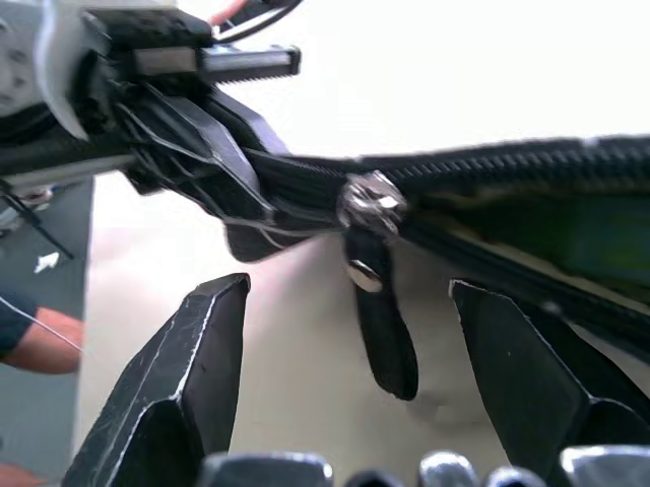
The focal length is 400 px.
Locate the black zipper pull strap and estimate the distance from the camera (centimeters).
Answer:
(385, 325), 9.0 centimeters

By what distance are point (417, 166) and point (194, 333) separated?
5.0 cm

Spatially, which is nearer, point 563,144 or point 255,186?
point 563,144

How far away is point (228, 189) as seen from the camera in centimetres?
9.5

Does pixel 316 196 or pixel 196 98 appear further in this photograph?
pixel 196 98

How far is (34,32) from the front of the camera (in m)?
0.110

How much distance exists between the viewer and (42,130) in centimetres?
11.7

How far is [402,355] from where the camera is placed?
9.4 cm

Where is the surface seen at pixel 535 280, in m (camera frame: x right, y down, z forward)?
(0.041, 0.007, 0.076)

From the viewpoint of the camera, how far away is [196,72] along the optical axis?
0.408ft

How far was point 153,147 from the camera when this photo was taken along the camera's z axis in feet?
0.363

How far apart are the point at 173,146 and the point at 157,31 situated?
0.128 ft

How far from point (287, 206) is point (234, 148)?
0.068ft

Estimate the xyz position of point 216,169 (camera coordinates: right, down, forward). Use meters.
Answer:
(-0.024, -0.017, 0.094)

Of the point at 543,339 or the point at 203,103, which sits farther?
the point at 203,103

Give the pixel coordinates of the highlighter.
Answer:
(599,238)

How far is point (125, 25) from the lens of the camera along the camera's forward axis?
0.113 m

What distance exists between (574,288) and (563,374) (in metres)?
0.018

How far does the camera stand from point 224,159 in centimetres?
9.4
